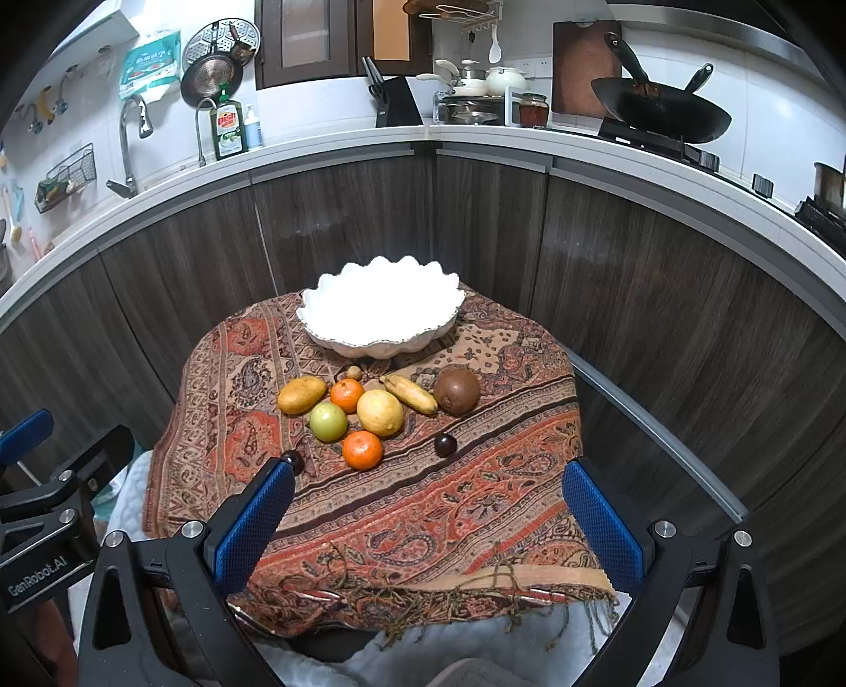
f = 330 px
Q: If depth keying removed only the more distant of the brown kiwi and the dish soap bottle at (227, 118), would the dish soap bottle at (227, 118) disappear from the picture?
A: Yes
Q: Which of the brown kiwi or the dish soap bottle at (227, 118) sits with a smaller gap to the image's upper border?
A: The dish soap bottle
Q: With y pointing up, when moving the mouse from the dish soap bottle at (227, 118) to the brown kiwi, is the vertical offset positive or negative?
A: Negative
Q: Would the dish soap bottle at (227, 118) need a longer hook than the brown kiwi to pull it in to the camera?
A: Yes
